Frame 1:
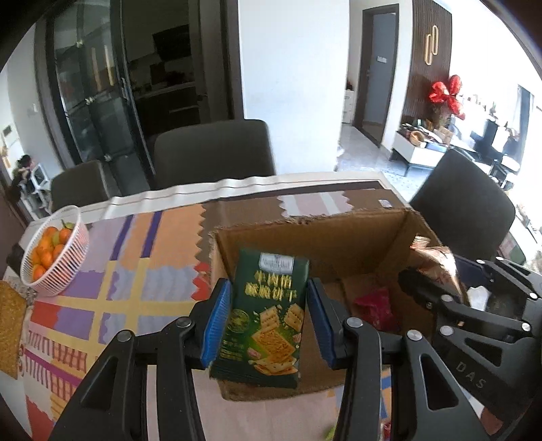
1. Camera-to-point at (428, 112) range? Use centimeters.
162.6
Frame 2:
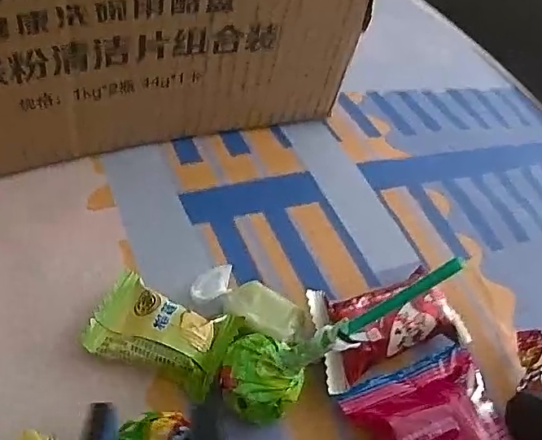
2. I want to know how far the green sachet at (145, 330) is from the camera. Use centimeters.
14.3
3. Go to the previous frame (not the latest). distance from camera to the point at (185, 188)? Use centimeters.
49.9
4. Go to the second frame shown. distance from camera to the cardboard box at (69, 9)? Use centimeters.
14.6
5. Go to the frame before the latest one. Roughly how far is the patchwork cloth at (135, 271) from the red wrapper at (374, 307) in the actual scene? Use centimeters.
40.6
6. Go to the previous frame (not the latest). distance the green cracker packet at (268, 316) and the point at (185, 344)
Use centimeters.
5.2
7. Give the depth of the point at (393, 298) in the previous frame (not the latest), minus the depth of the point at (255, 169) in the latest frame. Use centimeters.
3.7
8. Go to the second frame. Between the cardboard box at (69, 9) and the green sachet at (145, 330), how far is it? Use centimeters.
10.8
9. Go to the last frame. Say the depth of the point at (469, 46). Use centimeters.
37.5
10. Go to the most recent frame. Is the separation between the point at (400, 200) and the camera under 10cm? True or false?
false
